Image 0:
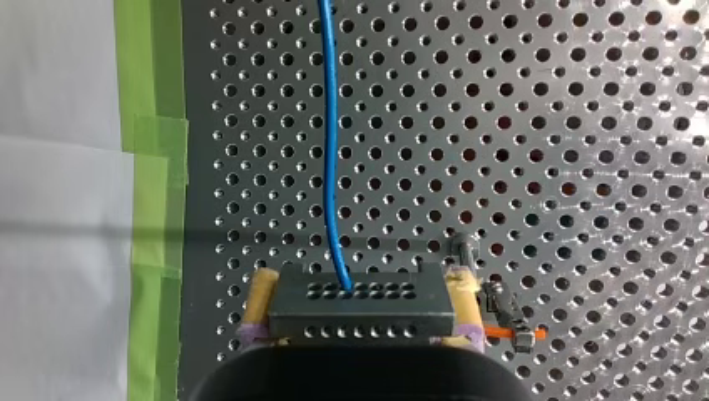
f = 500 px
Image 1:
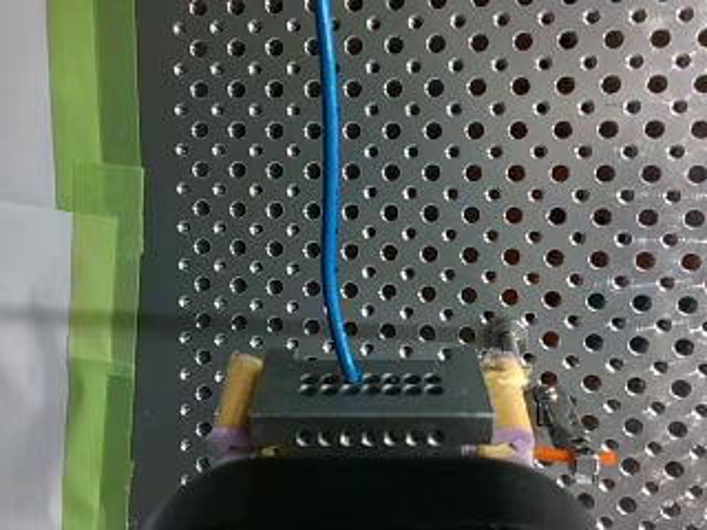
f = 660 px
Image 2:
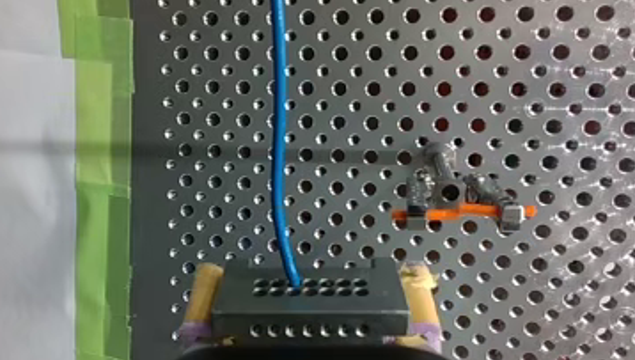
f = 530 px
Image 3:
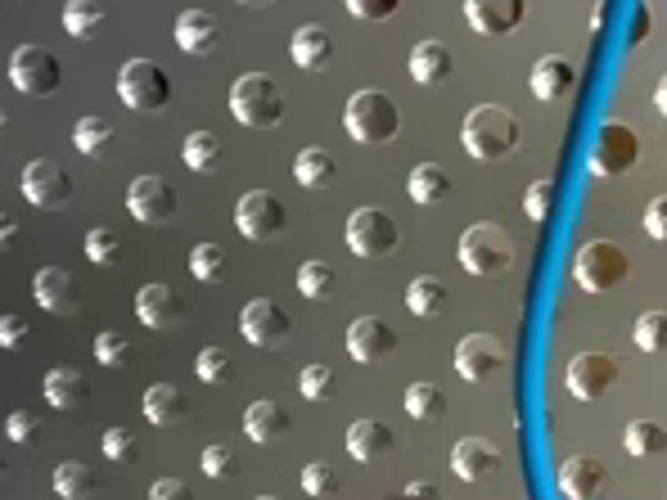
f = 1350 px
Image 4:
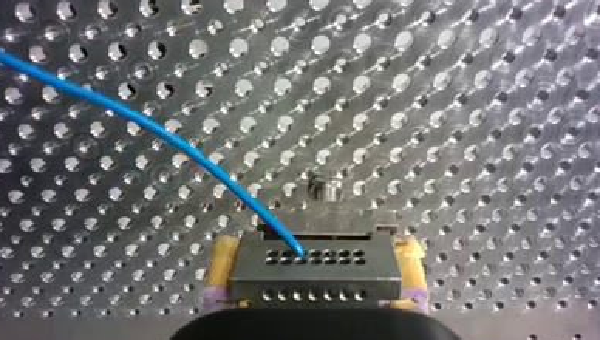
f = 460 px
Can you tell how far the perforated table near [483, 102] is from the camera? I'd estimate 23.7 centimeters.
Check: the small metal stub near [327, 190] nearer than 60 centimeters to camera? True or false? true
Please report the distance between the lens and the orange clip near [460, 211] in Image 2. The camera is 16.1 centimeters from the orange clip near [460, 211] in Image 2.
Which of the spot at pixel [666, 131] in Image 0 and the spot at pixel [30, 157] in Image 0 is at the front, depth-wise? The spot at pixel [666, 131] in Image 0 is the nearer one.
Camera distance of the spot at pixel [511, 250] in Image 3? The spot at pixel [511, 250] in Image 3 sits about 22.8 centimeters away.
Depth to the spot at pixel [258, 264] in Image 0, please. 35.7 centimeters.
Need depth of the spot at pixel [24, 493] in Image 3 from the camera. Somewhere near 28.1 centimeters.
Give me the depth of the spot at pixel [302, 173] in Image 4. Somewhere near 26.0 centimeters.
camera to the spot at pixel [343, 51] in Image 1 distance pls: Approximately 32.9 centimeters.
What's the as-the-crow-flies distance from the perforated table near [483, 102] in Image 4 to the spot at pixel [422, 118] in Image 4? About 3.1 centimeters apart.
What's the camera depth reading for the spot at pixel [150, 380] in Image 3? It's roughly 26.0 centimeters from the lens.
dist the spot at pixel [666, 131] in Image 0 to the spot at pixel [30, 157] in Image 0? About 43.4 centimeters, straight-line.
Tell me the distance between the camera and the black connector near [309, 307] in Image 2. I'd estimate 10.9 centimeters.
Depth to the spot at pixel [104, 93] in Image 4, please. Estimated at 24.5 centimeters.
